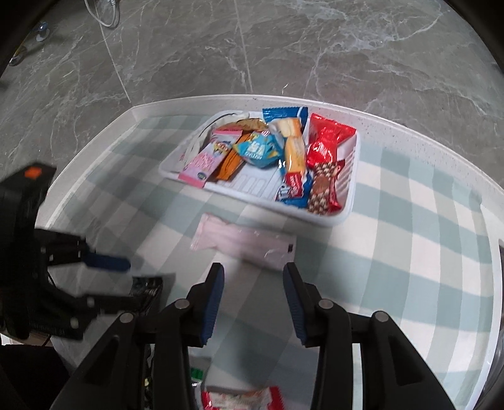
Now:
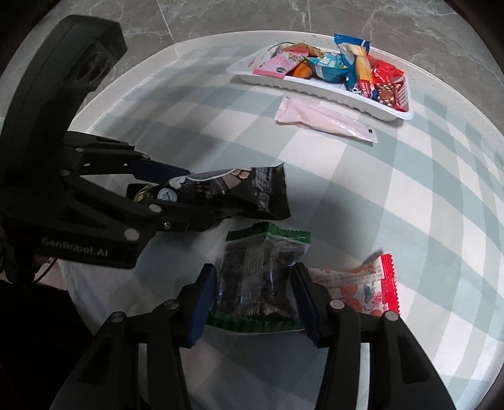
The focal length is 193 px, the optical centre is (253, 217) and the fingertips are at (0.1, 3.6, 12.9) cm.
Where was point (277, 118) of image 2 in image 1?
[192, 245]
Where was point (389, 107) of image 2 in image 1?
[319, 211]
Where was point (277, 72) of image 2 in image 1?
[197, 179]
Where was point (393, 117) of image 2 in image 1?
[323, 223]
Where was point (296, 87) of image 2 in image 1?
[219, 192]
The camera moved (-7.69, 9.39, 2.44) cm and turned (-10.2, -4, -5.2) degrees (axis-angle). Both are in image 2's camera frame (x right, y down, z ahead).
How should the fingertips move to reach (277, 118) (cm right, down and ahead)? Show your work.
Same point in image 1: (192, 245)
Lens distortion: too large to triangulate
Depth by eye ≈ 18.1 cm
Right of the camera ≈ 2.5 cm
Down from the camera ≈ -10.4 cm
Offset = (right, down, depth) − fingertips = (2.5, -10.4, 18.1) − (0.1, 3.6, 12.9) = (2.4, -14.0, 5.2) cm
Would closing now pinch that exact spot? no
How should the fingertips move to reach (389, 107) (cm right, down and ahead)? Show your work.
Same point in image 1: (319, 211)
Lens distortion: too large to triangulate
Depth by eye ≈ 14.7 cm
Right of the camera ≈ 15.1 cm
Down from the camera ≈ -12.2 cm
Offset = (right, down, depth) − fingertips = (15.1, -12.2, 14.7) − (0.1, 3.6, 12.9) = (15.0, -15.8, 1.8) cm
Would closing now pinch that exact spot? no
